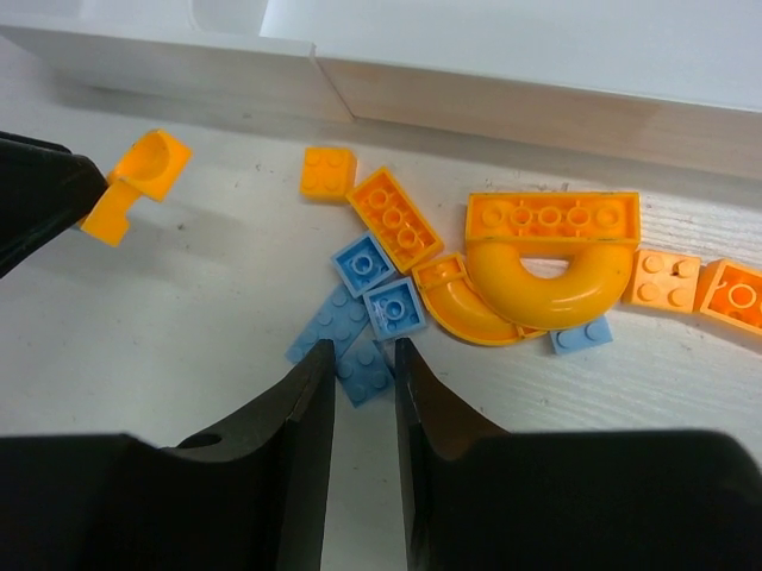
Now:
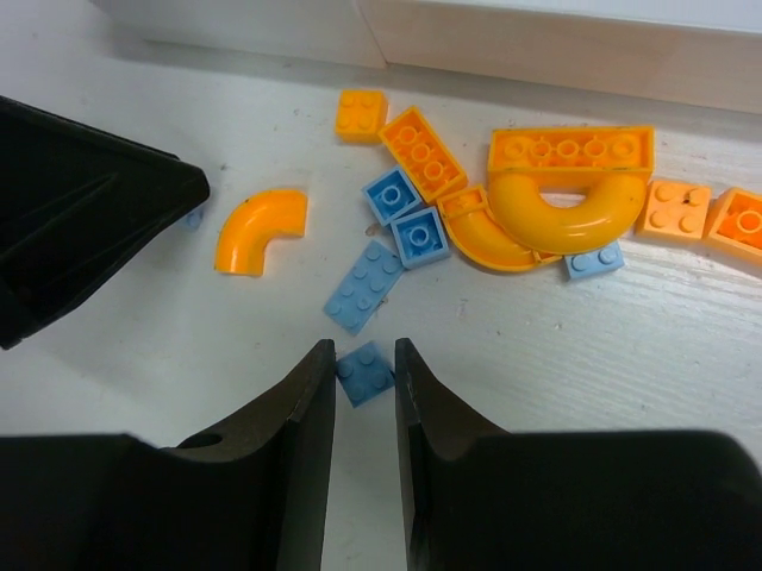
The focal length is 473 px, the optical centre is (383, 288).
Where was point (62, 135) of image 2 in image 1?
moved
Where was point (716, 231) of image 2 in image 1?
[707, 306]
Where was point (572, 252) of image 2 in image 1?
[557, 328]
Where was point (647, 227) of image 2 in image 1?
[635, 300]
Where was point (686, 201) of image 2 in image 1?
[675, 273]
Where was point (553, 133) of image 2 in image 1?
[533, 198]
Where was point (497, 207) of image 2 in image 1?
[476, 278]
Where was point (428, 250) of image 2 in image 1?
[403, 323]
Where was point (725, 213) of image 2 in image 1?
[716, 286]
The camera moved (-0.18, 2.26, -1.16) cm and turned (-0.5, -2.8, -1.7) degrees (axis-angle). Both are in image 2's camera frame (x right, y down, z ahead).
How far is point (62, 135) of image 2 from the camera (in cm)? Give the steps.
Same point in image 1: it moved, so can't triangulate
Estimated depth ~ 13.4 cm
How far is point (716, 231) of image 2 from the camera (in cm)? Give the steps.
Same point in image 1: (707, 306)
Lens distortion: small
Corrected for the turn = (707, 306) rotated by (0.5, 2.8, 1.7) degrees = (741, 313)
Parallax in y = 313 - 231 = 82 px
Pixels from centre = 313 - 288 = 25 px
Depth = (focal length * move down - pixels from centre * move ahead) / parallax = (473 * 2.26 - 25 * (-1.16)) / 82 = (1068.98 - (-29)) / 82 = 1097.98 / 82 = 13.4 cm
